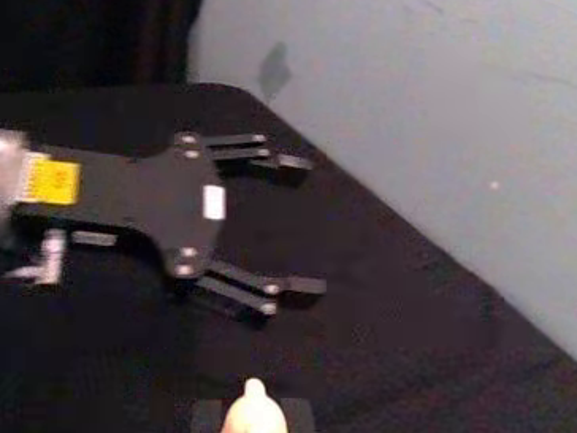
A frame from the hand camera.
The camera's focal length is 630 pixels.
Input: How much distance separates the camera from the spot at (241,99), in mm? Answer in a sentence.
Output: The range from the camera to the spot at (241,99) is 770 mm.
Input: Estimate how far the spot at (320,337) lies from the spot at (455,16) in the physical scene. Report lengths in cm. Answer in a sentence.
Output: The real-world distance between the spot at (455,16) and the spot at (320,337) is approximately 28.1 cm.
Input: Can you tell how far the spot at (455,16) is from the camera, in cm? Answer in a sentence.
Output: Looking through the camera, the spot at (455,16) is about 51.7 cm away.
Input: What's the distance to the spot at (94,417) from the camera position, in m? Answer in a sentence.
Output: The spot at (94,417) appears at a camera distance of 0.336 m.
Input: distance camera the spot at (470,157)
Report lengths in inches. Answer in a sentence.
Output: Looking through the camera, the spot at (470,157) is about 20.7 in away.
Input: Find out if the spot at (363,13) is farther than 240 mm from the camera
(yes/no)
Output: yes
